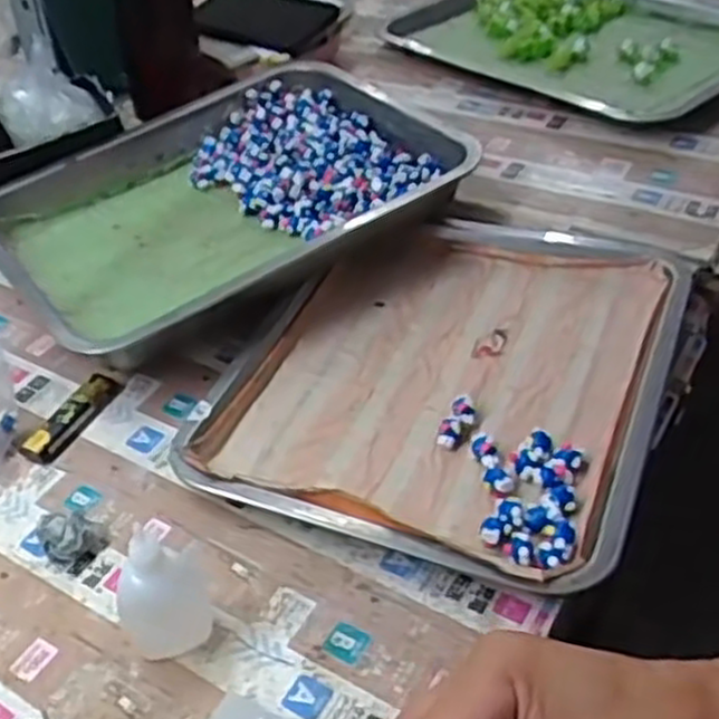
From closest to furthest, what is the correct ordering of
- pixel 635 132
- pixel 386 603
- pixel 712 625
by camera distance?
pixel 386 603 → pixel 635 132 → pixel 712 625

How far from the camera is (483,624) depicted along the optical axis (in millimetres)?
449

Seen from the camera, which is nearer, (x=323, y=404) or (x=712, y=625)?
(x=323, y=404)

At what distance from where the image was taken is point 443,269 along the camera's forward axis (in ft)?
2.182

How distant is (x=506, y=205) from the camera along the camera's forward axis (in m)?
0.685

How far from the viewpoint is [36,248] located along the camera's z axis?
68.8cm

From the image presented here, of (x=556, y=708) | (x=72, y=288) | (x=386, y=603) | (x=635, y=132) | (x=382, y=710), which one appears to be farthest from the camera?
(x=635, y=132)

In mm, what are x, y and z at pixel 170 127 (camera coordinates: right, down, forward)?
(-165, -200, 759)

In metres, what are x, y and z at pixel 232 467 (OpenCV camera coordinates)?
(-0.077, 0.065, 0.520)

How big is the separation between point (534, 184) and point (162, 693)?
0.471 metres

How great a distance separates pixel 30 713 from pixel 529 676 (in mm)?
256

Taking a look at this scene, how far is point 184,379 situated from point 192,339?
0.098 ft

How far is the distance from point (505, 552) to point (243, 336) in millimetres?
254

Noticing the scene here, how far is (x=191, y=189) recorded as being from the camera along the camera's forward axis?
2.402 ft

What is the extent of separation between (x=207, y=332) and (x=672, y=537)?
3.423ft

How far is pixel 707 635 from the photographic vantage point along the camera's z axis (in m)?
1.429

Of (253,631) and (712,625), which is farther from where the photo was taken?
(712,625)

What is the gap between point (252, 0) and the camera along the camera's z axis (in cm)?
85.0

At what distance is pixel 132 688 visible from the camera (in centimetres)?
42.3

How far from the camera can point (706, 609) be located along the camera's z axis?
1.429 meters

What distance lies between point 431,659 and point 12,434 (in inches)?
11.97

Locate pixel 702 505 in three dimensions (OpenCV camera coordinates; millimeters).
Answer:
(523, 227, 1399)

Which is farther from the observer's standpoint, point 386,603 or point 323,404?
point 323,404
